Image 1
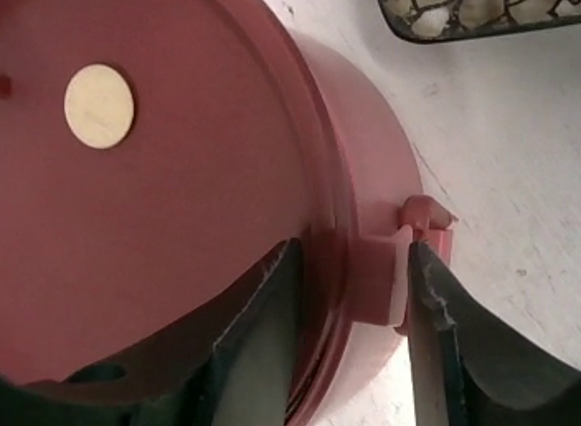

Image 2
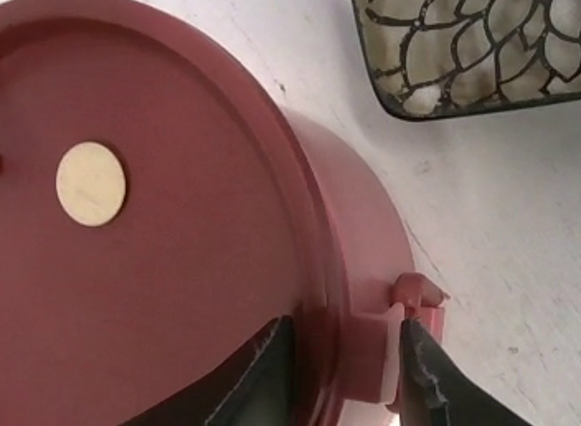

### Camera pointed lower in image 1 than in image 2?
yes

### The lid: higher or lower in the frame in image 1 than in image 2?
higher

